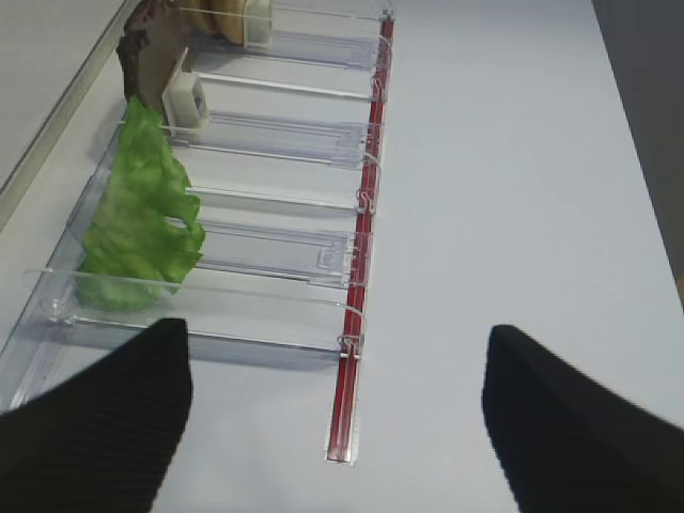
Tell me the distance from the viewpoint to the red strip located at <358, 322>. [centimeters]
30.9
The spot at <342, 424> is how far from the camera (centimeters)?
27.4
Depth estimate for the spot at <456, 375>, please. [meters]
0.294
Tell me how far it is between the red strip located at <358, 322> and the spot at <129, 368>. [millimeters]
224
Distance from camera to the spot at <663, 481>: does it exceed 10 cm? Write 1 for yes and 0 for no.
0
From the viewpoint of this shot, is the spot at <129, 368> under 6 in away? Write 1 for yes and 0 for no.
1
